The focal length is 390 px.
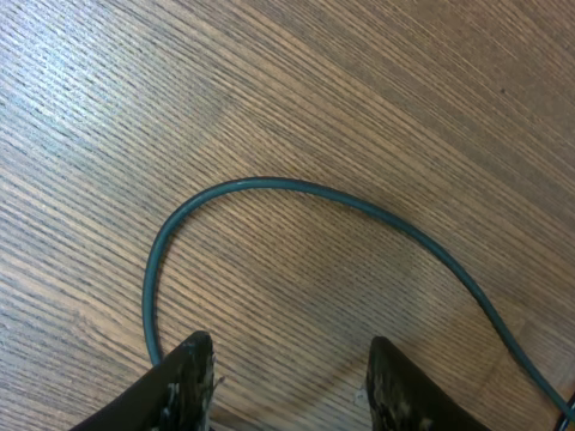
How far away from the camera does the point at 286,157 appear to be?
14.9cm

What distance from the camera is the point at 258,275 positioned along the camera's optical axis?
15.0cm

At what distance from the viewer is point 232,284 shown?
14.8cm

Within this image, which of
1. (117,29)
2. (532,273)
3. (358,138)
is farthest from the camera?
(532,273)

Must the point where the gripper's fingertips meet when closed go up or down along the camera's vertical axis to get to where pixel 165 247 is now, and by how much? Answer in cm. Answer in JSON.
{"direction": "up", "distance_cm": 2.3}

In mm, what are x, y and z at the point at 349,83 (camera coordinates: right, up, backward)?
(24, 52, -152)

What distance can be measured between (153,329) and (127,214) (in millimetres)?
43

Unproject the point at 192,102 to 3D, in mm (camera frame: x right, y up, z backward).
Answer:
(-34, 41, -141)

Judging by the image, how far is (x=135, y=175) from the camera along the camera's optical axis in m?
0.138

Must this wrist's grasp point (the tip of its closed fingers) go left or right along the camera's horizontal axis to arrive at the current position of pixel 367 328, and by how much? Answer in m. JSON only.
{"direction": "right", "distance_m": 0.032}

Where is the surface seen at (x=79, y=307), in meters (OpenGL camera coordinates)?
(-0.073, -0.032, -0.137)

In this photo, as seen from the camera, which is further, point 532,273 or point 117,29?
point 532,273

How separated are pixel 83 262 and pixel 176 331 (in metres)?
0.041

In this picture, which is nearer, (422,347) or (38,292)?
(38,292)

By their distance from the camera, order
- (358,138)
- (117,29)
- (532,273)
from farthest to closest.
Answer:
1. (532,273)
2. (358,138)
3. (117,29)

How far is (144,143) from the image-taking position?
138 mm

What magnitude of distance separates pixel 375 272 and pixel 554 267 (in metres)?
0.091

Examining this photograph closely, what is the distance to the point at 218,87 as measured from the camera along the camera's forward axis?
0.142 meters

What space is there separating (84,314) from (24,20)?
0.329ft

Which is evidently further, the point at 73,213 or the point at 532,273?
the point at 532,273

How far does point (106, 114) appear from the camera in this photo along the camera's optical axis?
13.5 cm

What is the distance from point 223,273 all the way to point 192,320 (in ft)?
0.068

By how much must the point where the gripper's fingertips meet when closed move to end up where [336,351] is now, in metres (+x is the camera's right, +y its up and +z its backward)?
(0.019, -0.022, -0.063)

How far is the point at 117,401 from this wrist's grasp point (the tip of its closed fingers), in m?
0.044

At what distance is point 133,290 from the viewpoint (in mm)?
141

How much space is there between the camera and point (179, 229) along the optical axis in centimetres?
14.2
